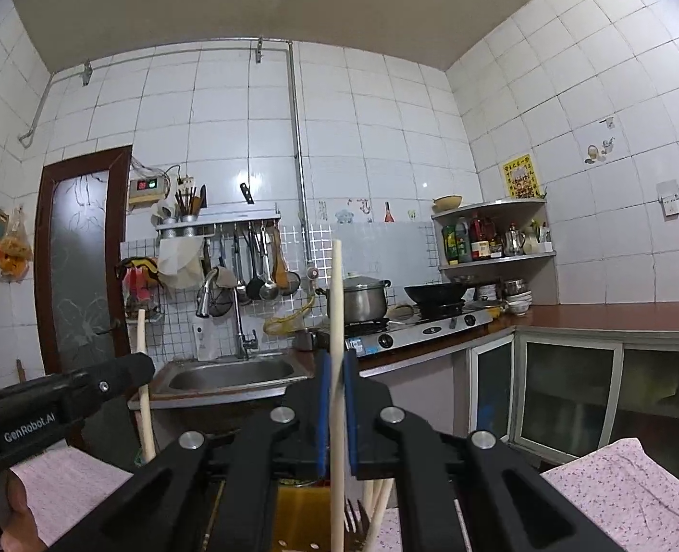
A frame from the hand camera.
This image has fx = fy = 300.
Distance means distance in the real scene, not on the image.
Q: Could you work out the distance between point (x=176, y=57) and point (x=385, y=483)?
A: About 214.1 centimetres, straight-line.
Q: Give me the depth of point (x=360, y=325).
A: About 114.0 centimetres from the camera.
Q: Depth to point (x=506, y=215), please.
A: It's 160.3 centimetres away.
Q: Looking at this photo, what's the depth of point (x=463, y=152)?
A: Its depth is about 193.0 centimetres.
Q: From the camera, how far is point (x=447, y=382)?
A: About 109.2 centimetres from the camera.
Q: Would you say point (x=176, y=57) or point (x=385, y=483) is farther from the camera?
A: Probably point (x=176, y=57).
Q: Tell me how far into the scene point (x=123, y=326) sits, measured from the camera.
A: The camera is 113.5 centimetres from point (x=123, y=326).
